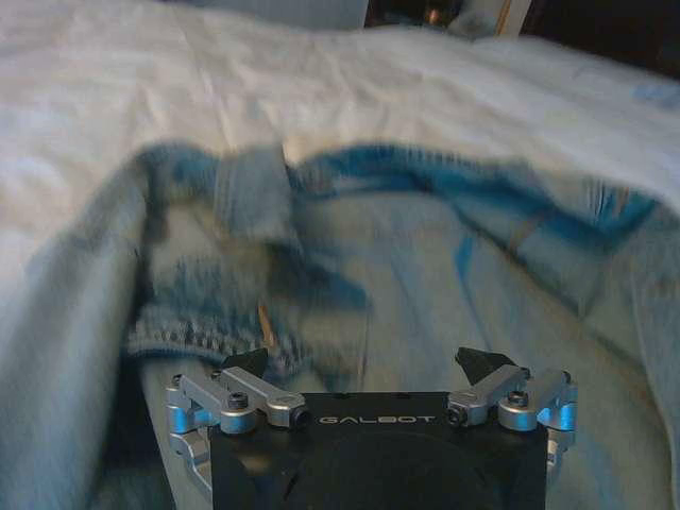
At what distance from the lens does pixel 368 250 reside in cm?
38.0

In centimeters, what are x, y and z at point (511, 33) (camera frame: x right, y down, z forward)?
(86.3, -115.4, 211.3)

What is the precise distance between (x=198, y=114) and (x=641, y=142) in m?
0.715

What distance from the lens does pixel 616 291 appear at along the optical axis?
37.8cm

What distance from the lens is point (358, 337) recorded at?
30.7 cm

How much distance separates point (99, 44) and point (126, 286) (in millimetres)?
714

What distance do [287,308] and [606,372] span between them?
0.258 meters

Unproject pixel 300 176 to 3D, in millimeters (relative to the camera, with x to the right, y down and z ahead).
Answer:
(-47, -93, 467)

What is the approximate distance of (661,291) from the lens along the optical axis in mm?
350

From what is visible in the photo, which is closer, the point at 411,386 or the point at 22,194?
the point at 411,386

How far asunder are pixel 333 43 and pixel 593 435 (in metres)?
1.353

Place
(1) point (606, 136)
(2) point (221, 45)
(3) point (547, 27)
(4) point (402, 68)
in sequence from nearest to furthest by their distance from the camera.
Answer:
1. (1) point (606, 136)
2. (2) point (221, 45)
3. (4) point (402, 68)
4. (3) point (547, 27)

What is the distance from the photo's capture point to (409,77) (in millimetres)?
1035

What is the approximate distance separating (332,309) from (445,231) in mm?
191

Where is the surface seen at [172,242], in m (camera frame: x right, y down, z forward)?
(-0.112, -0.012, 0.277)

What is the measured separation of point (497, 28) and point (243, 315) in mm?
2455

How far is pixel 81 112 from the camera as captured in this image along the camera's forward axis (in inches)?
19.56

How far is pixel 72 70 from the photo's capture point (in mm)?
613

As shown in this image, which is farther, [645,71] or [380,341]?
[645,71]

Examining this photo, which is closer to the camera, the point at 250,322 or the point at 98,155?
the point at 250,322

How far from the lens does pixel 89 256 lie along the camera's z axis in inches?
9.89

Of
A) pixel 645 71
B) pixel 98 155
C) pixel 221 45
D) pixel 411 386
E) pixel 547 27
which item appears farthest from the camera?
pixel 547 27

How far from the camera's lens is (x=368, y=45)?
1.360 meters
